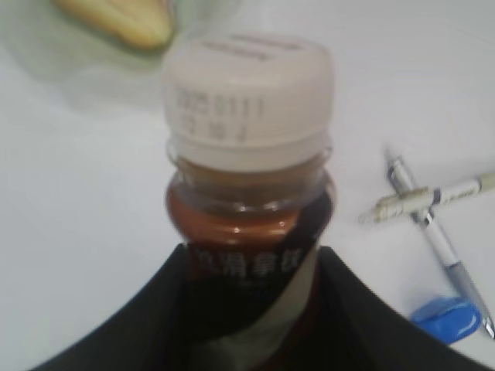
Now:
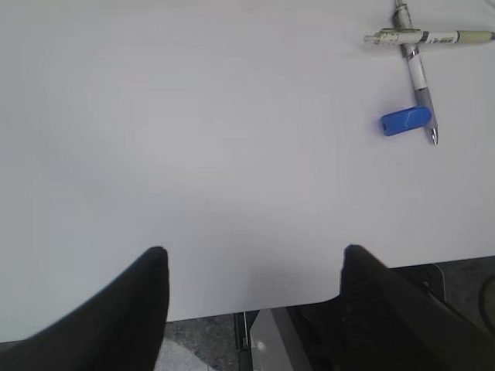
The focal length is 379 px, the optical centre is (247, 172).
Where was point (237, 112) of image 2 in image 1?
hidden
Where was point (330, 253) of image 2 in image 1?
out of view
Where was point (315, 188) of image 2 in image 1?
out of view
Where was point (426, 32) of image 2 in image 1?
[437, 191]
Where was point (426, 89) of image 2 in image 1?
[459, 264]
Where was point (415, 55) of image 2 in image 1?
[432, 220]
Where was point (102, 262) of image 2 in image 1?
out of view
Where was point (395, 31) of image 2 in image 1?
[397, 199]
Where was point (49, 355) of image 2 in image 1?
on the gripper
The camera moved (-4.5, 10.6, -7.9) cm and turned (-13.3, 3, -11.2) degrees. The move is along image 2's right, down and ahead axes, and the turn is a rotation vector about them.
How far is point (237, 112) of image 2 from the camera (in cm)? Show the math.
Match in image 1: hidden, so can't triangulate
Depth by eye ~ 36.4 cm
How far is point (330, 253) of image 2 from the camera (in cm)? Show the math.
Match in image 1: out of view, so can't triangulate
Depth by eye ~ 36.7 cm
